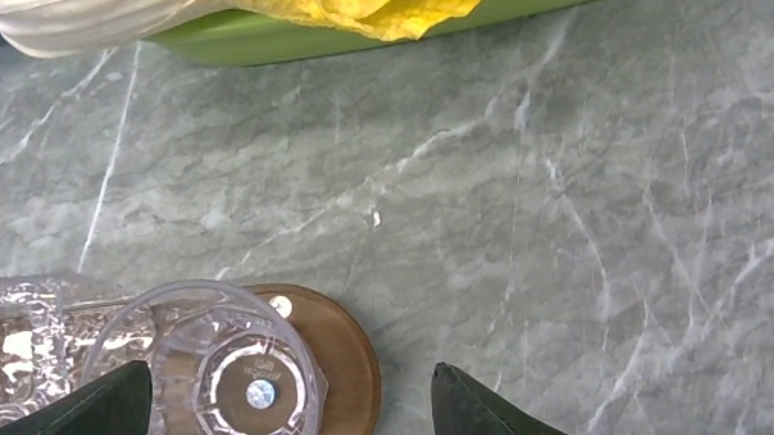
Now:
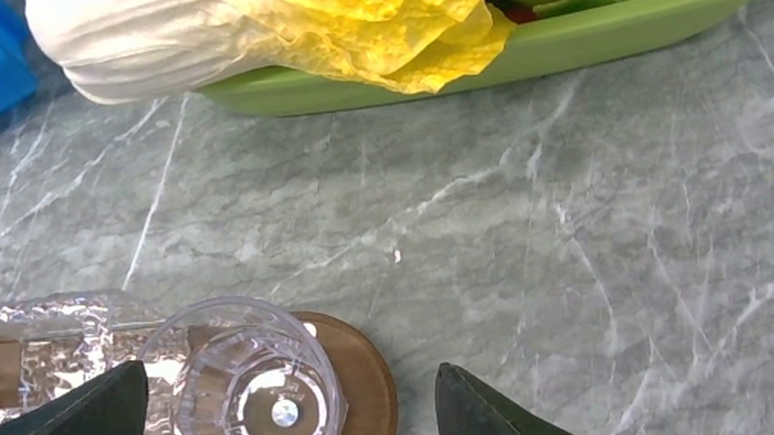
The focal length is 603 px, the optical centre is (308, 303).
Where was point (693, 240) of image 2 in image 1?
[691, 194]
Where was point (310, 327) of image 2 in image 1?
[284, 303]
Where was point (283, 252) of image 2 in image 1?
[252, 217]
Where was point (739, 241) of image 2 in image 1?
[739, 195]
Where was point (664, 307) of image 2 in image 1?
[660, 267]
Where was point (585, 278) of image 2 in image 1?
[577, 238]
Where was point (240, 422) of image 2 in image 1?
[213, 404]
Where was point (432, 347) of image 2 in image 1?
[416, 316]
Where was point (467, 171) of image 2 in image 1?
[450, 124]
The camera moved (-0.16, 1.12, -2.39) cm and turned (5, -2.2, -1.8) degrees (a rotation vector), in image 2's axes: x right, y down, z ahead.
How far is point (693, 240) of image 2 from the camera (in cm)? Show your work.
Same point in image 1: (691, 194)
Lens distortion: small
Corrected for the turn = (691, 194) rotated by (-5, 2.2, 1.8) degrees = (722, 258)
Disparity in x = 722 - 693 = 29 px
Pixels from centre = 722 - 308 = 414 px
Depth = (focal length × move right - pixels from centre × move ahead) / disparity = (603 × (-0.16) - 414 × (-2.39)) / 29 = (-96.48 - (-989.46)) / 29 = 892.98 / 29 = 30.8 cm
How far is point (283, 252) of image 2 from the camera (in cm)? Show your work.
Same point in image 1: (252, 217)
Lens distortion: small
Corrected for the turn = (252, 217) rotated by (-5, 2.2, 1.8) degrees = (278, 269)
Disparity in y = 269 - 252 = 17 px
Pixels from centre = 269 - 303 = -34 px
Depth = (focal length × move down - pixels from centre × move ahead) / disparity = (603 × 1.12 - (-34) × (-2.39)) / 17 = (675.36 - 81.26) / 17 = 594.1 / 17 = 34.9 cm
